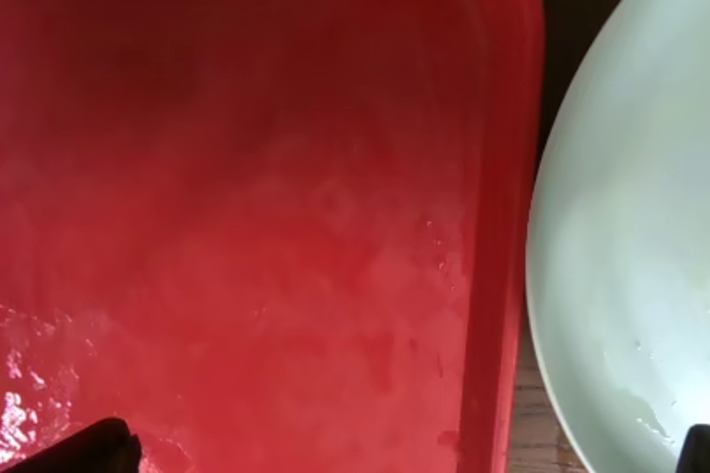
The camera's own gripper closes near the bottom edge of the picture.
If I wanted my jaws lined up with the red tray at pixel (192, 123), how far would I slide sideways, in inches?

Around 2.6in left.

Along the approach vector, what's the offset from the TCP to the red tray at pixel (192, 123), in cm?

The red tray at pixel (192, 123) is 10.1cm ahead.

